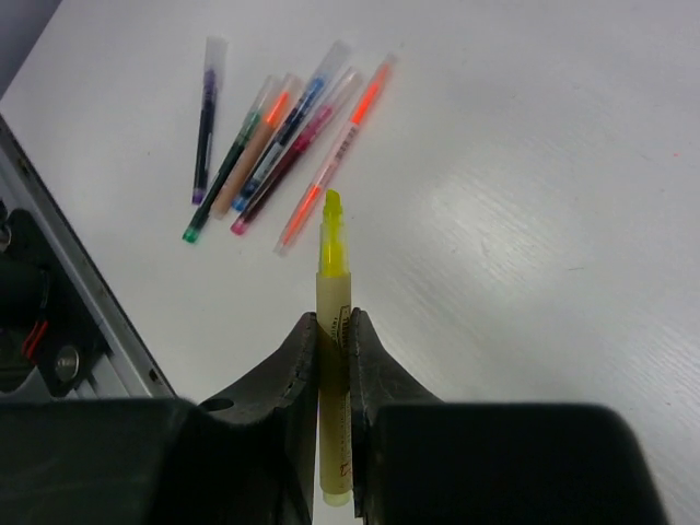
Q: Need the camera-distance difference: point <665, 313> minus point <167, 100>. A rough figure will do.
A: -16cm.
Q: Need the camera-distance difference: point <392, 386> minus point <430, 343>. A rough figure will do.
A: -17cm.
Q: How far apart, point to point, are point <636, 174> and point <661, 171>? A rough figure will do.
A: 1cm.
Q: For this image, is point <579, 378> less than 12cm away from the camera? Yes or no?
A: No.
